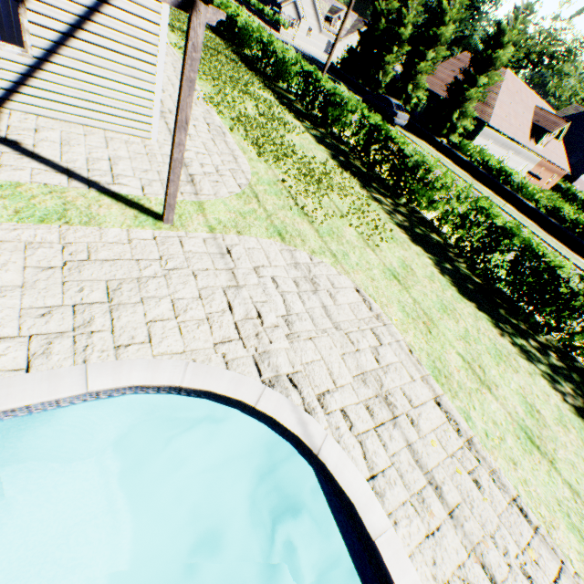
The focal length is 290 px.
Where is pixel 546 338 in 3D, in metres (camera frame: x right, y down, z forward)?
(7.17, 1.33, 8.24)

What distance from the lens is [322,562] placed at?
390cm

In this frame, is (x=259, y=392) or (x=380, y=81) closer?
(x=259, y=392)

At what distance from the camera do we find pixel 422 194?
10.2 metres

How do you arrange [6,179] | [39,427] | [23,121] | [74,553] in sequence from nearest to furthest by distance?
[39,427]
[74,553]
[6,179]
[23,121]

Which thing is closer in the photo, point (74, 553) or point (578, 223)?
point (74, 553)

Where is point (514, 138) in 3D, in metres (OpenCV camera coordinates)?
(22.36, -15.48, 29.39)

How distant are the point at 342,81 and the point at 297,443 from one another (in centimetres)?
4109

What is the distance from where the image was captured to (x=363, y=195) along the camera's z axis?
33.4 feet

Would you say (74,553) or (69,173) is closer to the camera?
(74,553)

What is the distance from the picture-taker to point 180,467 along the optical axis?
5.34m

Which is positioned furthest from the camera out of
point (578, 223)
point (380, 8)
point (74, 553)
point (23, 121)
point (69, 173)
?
point (380, 8)

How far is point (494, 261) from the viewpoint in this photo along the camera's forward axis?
28.2ft

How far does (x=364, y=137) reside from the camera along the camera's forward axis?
482 inches

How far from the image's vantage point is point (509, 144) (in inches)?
1187

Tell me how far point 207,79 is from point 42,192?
1052 cm

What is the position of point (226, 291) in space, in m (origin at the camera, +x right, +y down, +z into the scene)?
(-1.04, -0.01, 4.64)

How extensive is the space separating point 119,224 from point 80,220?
0.51 m

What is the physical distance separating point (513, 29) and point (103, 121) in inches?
1225

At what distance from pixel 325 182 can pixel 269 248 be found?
4.85 meters

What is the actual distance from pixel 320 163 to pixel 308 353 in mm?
8588

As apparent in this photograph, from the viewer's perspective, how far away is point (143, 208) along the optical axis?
520 cm

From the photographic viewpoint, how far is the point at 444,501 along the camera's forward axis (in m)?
3.70
